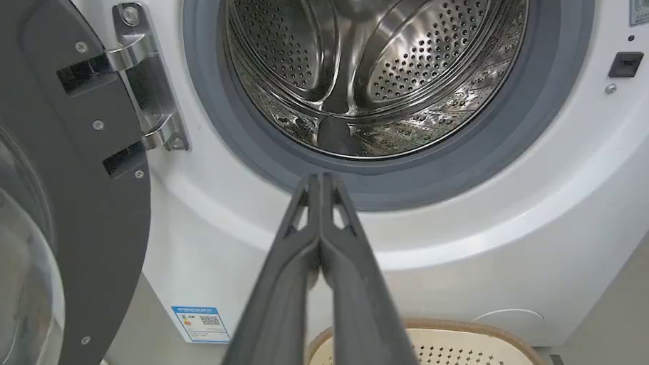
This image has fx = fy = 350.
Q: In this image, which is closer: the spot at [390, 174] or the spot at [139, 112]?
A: The spot at [139, 112]
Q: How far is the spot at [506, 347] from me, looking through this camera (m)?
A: About 0.443 m
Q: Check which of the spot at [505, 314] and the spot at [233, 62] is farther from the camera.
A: The spot at [505, 314]
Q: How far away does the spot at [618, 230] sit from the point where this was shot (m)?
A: About 0.383 m
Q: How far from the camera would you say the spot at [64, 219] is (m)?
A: About 0.276 m
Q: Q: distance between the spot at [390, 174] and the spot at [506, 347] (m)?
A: About 0.273 m
